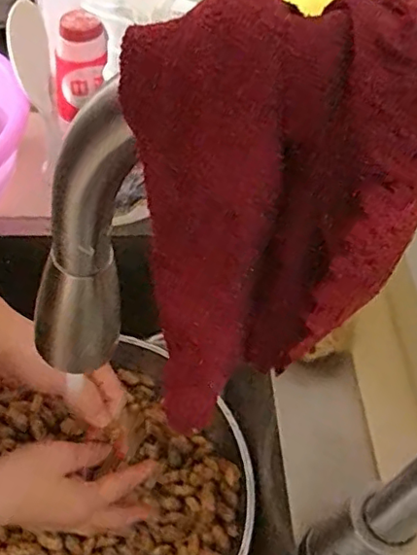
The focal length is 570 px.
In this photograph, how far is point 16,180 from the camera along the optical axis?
0.639 metres

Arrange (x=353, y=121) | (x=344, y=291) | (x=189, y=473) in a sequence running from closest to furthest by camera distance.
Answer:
1. (x=353, y=121)
2. (x=344, y=291)
3. (x=189, y=473)

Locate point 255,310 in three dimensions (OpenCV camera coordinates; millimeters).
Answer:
(15, 12, 198)

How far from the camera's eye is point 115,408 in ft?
1.436

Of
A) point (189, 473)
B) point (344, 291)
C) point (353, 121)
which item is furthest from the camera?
point (189, 473)

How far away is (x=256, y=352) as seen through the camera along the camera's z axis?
215mm

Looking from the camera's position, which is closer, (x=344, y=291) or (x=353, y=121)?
(x=353, y=121)

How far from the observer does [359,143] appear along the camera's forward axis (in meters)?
0.145

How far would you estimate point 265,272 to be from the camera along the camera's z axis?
0.598 ft

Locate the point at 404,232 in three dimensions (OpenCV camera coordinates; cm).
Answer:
(4.9, -1.1, 15.7)

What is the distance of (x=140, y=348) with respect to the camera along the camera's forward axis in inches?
25.61

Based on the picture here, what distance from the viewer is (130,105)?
0.158 metres

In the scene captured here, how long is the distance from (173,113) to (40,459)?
30.8 centimetres

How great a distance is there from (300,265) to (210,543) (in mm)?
463

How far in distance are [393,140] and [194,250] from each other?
6.9 centimetres

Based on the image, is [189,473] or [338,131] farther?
[189,473]

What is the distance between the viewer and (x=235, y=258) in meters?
0.183

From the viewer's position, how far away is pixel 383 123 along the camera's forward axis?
0.142 m

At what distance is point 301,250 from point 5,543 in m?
0.473

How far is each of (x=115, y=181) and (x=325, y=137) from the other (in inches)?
3.88

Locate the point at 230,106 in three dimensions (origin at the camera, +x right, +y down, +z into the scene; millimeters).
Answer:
(5, -44, 153)

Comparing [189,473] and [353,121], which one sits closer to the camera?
[353,121]

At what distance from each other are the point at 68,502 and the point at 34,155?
40.5 cm
